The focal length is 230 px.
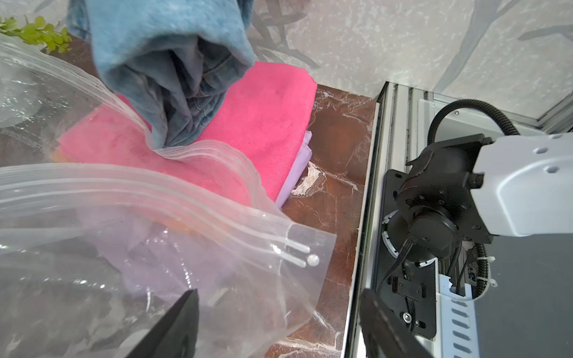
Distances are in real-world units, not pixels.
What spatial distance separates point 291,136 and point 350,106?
21.8 centimetres

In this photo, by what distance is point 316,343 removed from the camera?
0.868 ft

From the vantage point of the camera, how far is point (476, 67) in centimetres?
42.4

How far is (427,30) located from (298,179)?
0.33 meters

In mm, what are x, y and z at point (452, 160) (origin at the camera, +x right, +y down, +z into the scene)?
(144, -15, 209)

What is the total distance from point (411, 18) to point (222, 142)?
1.239ft

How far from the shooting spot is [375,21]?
1.359 feet

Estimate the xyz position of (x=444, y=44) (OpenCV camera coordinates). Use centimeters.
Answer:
(27.5, -22.1, 41.1)

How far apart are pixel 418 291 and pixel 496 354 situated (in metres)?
0.10

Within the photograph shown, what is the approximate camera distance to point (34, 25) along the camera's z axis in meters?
0.32

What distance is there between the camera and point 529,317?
29.5 cm

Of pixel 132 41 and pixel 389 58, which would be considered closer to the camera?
pixel 132 41

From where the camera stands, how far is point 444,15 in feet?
1.24

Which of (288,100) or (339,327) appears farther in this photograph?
(288,100)

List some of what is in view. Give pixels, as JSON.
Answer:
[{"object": "light blue denim trousers", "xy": [169, 33]}]

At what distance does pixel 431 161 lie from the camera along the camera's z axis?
22.1cm

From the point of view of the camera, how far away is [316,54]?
493mm

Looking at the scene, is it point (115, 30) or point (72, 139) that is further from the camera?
point (72, 139)
